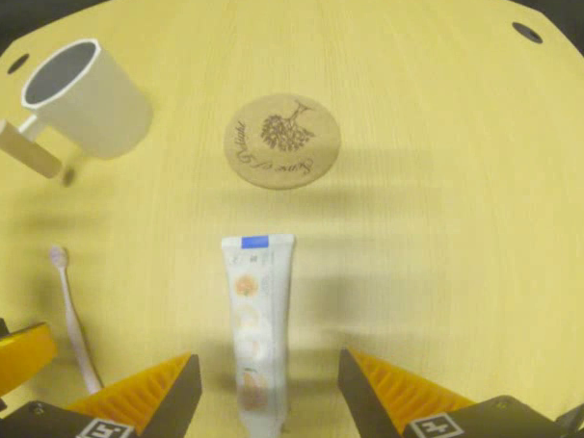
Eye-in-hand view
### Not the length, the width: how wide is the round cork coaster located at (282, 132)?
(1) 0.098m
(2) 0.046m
1

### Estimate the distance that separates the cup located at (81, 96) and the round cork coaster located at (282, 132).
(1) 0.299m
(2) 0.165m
2

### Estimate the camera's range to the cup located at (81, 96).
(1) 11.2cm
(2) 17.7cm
2

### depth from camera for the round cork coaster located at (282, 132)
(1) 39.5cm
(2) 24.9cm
2

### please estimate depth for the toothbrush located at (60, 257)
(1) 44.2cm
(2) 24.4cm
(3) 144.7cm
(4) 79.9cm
2

